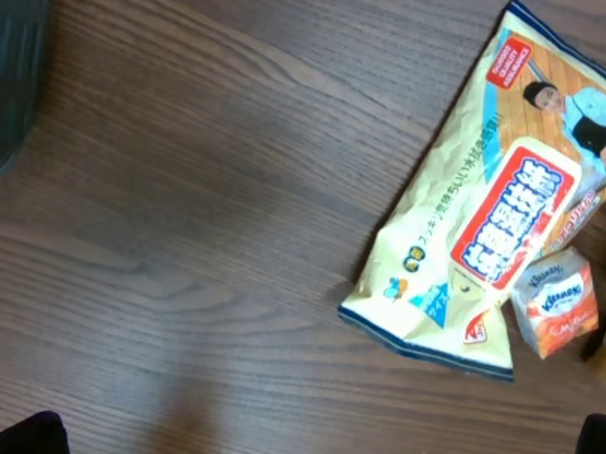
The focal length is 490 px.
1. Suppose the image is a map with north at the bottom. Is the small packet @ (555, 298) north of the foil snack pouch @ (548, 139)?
yes
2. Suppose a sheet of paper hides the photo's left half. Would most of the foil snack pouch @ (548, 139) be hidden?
no
